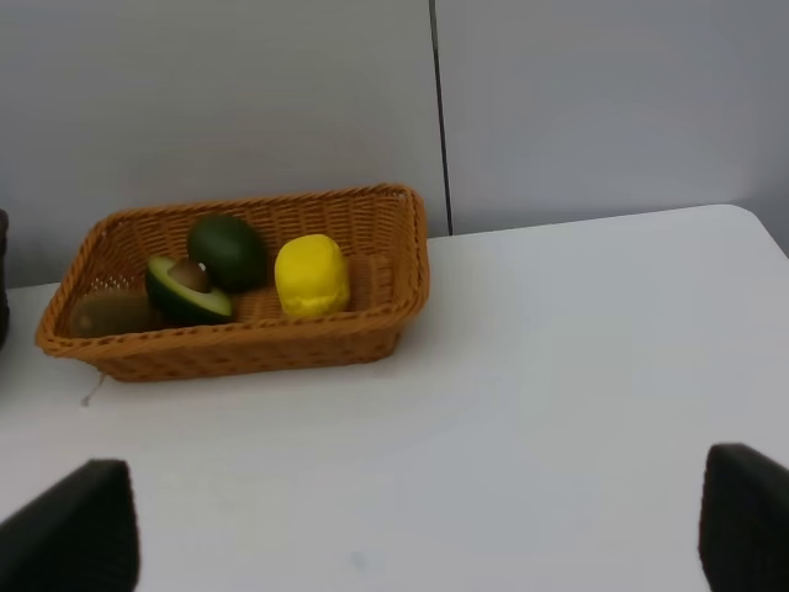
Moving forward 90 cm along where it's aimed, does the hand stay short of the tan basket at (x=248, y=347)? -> Nope
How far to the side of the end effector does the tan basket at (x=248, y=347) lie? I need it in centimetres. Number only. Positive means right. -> -11.0
